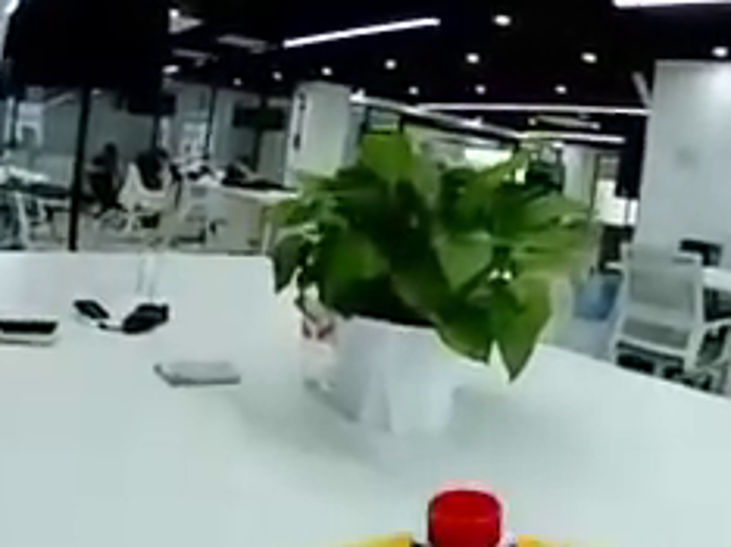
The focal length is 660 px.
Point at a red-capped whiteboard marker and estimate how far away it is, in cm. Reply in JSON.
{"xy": [463, 523], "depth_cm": 11.0}
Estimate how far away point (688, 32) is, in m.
4.956
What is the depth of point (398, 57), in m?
5.408
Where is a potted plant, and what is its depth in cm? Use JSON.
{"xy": [367, 251], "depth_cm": 64.6}
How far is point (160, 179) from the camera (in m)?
5.521
